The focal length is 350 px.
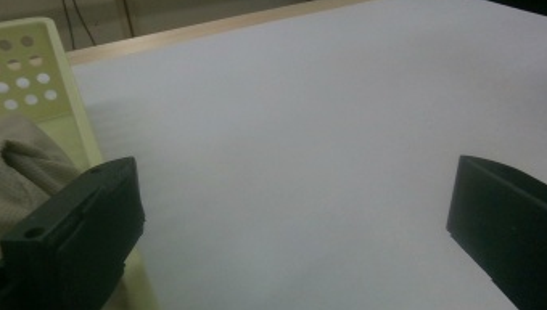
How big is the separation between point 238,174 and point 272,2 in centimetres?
170.0

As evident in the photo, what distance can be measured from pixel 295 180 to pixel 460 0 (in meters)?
0.511

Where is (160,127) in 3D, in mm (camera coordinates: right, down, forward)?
(-97, -23, 294)

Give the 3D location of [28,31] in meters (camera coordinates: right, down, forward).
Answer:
(-0.187, -0.094, 0.256)

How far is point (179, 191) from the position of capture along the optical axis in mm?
237

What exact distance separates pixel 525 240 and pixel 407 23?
1.594ft

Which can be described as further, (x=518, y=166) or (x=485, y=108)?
(x=485, y=108)

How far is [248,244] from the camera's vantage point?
0.678 ft

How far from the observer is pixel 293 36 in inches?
17.66

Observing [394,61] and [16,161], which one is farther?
[394,61]

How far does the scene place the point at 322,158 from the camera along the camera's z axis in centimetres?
26.9

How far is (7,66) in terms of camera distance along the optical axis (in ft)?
0.851

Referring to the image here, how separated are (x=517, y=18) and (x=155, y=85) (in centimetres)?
52.0

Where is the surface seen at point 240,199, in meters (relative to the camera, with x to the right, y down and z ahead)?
(-0.022, 0.030, 0.234)

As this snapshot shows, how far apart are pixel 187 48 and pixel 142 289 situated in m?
0.366

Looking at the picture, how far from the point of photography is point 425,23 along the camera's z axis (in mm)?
494

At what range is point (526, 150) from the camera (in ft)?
0.928

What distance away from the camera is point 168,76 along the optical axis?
0.362 m

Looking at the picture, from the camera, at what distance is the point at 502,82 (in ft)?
1.204

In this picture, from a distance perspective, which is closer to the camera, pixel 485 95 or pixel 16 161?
pixel 16 161

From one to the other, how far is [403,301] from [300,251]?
0.059 metres

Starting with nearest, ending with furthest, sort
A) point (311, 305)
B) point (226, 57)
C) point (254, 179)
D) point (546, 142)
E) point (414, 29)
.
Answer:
point (311, 305), point (254, 179), point (546, 142), point (226, 57), point (414, 29)

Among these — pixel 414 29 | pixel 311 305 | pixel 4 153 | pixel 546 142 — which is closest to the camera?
pixel 4 153
